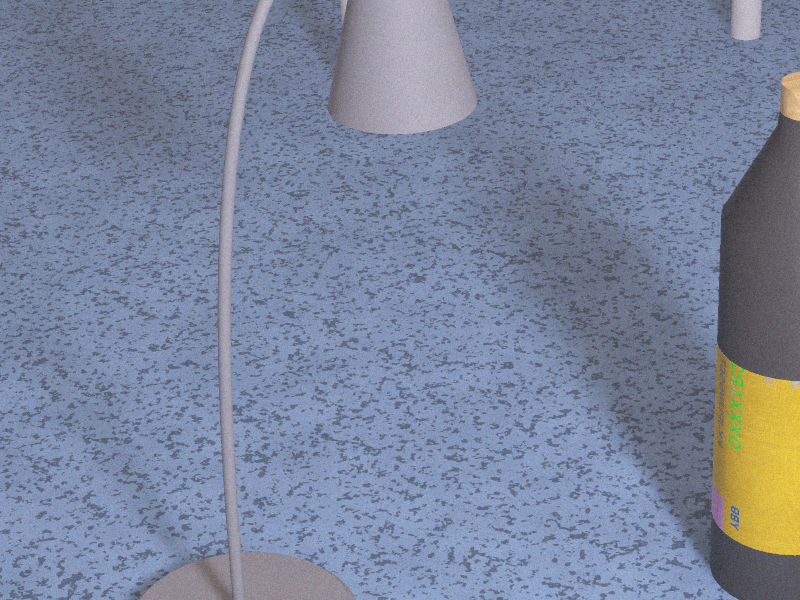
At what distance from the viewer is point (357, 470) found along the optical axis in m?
1.339

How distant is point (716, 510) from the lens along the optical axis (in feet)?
3.924

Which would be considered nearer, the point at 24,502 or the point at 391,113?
the point at 391,113

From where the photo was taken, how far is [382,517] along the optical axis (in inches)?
50.81

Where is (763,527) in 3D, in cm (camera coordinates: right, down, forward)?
(20.6, 12.9, 116.6)

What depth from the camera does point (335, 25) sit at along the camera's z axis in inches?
80.43

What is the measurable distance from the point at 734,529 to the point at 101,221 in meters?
0.689

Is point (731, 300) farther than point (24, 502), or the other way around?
point (24, 502)

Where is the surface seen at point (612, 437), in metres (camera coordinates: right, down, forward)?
(0.140, 0.091, 1.360)

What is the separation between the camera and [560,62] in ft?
6.339

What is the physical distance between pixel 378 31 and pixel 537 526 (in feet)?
1.149

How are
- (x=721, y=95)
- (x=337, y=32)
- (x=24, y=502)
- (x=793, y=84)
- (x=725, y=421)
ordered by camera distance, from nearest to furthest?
(x=793, y=84) → (x=725, y=421) → (x=24, y=502) → (x=721, y=95) → (x=337, y=32)

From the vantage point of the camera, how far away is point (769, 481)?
3.772 ft

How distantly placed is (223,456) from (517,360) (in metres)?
0.375

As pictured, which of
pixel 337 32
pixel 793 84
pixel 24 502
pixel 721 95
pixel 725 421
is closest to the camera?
pixel 793 84

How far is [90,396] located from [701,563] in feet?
1.491

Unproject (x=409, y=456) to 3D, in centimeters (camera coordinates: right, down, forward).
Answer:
(0.6, 10.3, 135.1)

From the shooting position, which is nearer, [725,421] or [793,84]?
[793,84]

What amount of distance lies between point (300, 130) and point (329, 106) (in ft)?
2.269

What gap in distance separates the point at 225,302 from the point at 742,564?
1.121 ft

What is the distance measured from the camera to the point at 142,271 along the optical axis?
1598 millimetres

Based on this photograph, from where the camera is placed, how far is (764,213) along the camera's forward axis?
1.086 meters

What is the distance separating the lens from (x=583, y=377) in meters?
1.428
